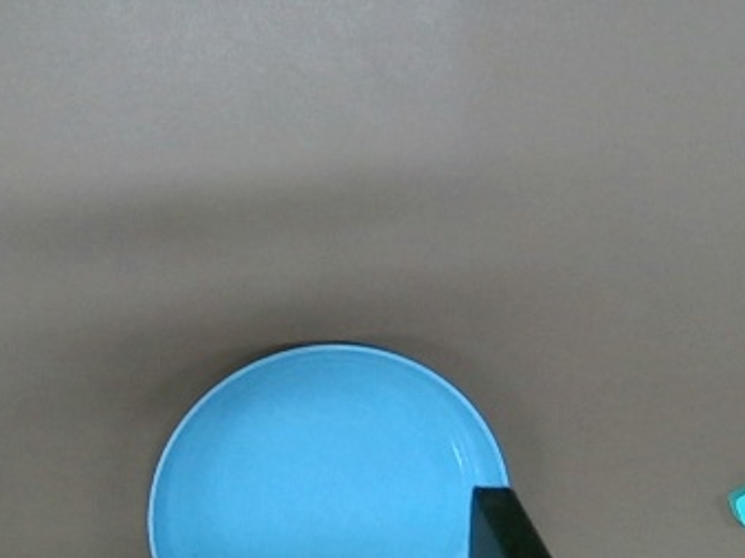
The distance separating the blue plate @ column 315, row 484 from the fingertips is 33.4 cm.
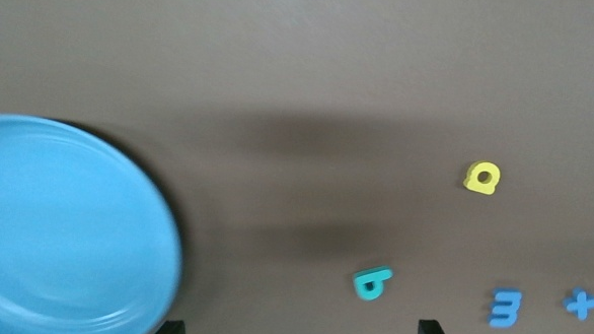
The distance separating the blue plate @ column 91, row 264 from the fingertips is 23.3 cm.
